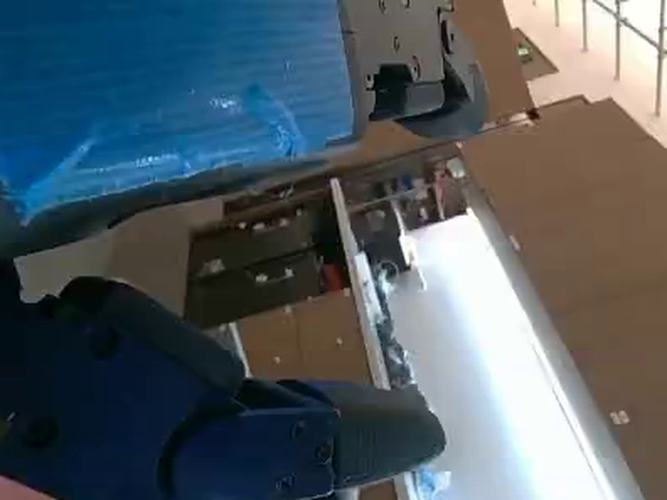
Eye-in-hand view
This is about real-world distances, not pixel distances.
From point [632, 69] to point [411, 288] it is 7 feet.
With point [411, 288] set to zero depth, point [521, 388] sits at -2 feet.
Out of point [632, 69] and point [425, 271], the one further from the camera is point [632, 69].
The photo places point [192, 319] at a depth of 10 feet.
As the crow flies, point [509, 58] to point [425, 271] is 5 feet.
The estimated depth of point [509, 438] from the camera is 8 feet.
